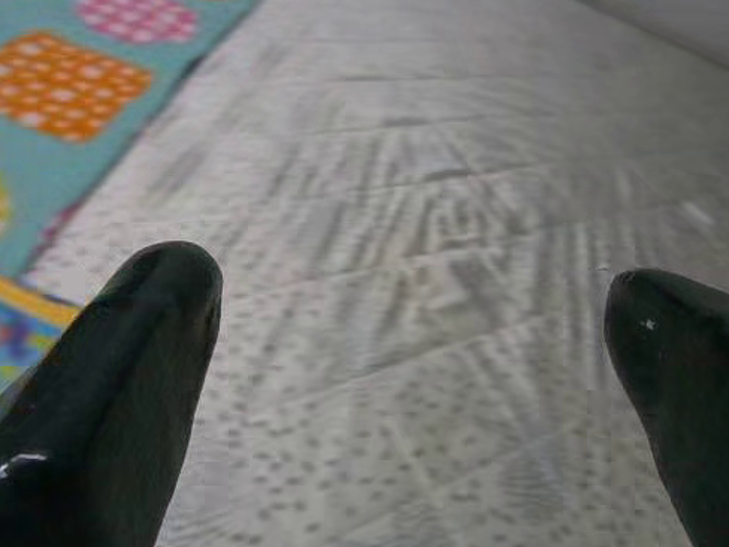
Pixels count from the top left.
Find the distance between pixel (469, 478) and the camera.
It's roughly 0.431 m from the lens.
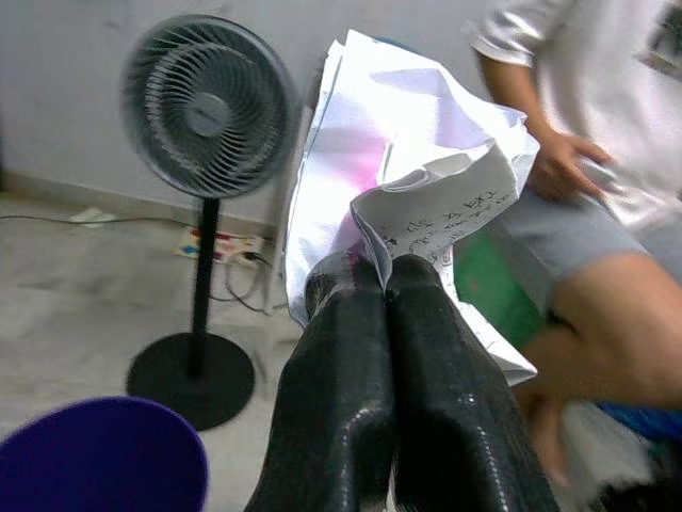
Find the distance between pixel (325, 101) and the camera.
It's roughly 0.123 m from the lens.
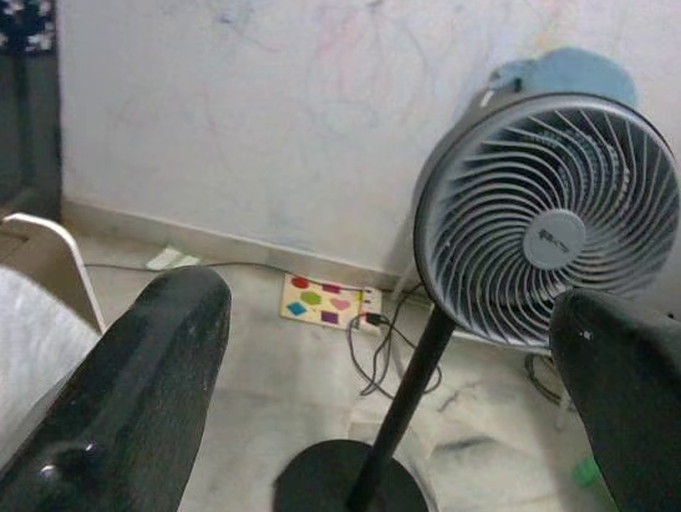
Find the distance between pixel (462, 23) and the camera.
It's roughly 1.105 m from the lens.
